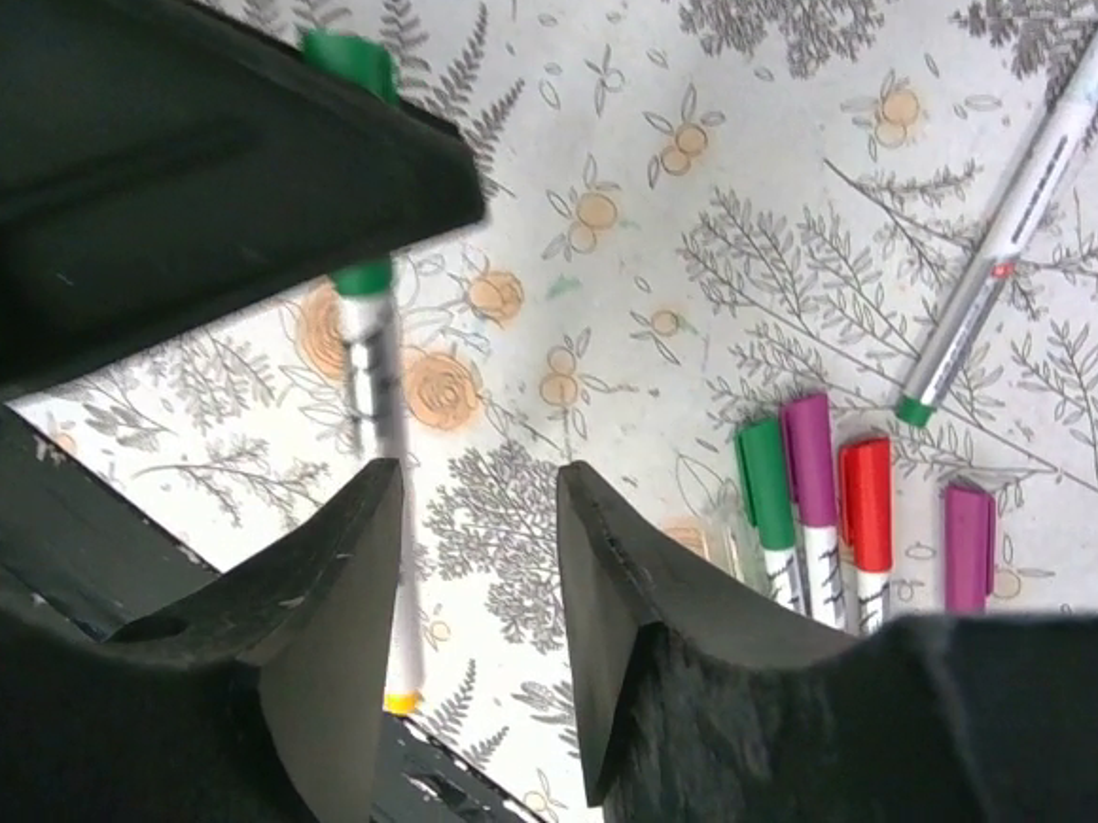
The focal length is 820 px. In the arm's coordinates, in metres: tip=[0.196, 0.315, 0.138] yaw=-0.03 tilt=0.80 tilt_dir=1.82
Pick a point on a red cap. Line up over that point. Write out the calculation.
Red cap: pixel (867, 455)
Spot straight below the gripper: (590, 388)
Gap right in the picture ≈ 0.086 m
Gap up in the picture ≈ -0.016 m
Picture right, in the arm's axes = (cos(yaw), sin(yaw)) = (cos(-0.03), sin(-0.03)) = (1.000, -0.030)
Picture up, in the arm's axes = (-sin(yaw), cos(yaw)) = (0.030, 1.000)
Move = gap right × picture right + gap up × picture up = 0.086 × (1.000, -0.030) + (-0.016) × (0.030, 1.000) = (0.086, -0.019) m
Goal = tip + move = (0.196, 0.315) + (0.086, -0.019) = (0.282, 0.296) m
Length of the move = √(0.086² + (-0.019)²) = 0.088 m
Lined up before moving (within 0.02 m)? 0.088 ≥ 0.02, so no
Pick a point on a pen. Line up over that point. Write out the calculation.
Pen: pixel (1068, 122)
Spot straight below the gripper: (590, 388)
Gap right in the picture ≈ 0.133 m
Gap up in the picture ≈ 0.079 m
Picture right, in the arm's axes = (cos(yaw), sin(yaw)) = (cos(-0.03), sin(-0.03)) = (1.000, -0.030)
Picture up, in the arm's axes = (-sin(yaw), cos(yaw)) = (0.030, 1.000)
Move = gap right × picture right + gap up × picture up = 0.133 × (1.000, -0.030) + 0.079 × (0.030, 1.000) = (0.135, 0.075) m
Goal = tip + move = (0.196, 0.315) + (0.135, 0.075) = (0.331, 0.390) m
Length of the move = √(0.135² + 0.075²) = 0.154 m
Lined up before moving (within 0.02 m)? 0.154 ≥ 0.02, so no
